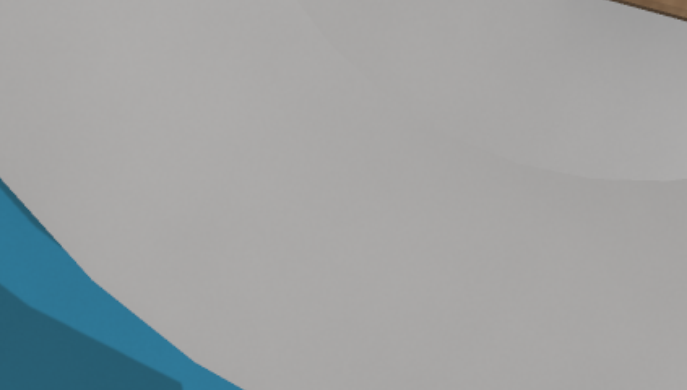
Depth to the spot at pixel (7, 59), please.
about 15.1 centimetres
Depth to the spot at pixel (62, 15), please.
about 15.2 centimetres
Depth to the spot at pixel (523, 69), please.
about 16.6 centimetres
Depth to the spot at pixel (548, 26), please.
about 16.4 centimetres
